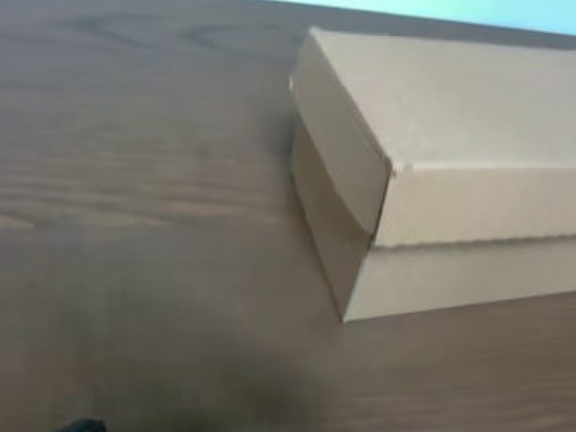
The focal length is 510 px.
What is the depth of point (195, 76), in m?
0.420
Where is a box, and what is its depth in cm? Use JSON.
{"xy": [493, 173], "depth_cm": 21.6}
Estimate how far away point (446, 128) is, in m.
0.228
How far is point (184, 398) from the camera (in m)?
0.233
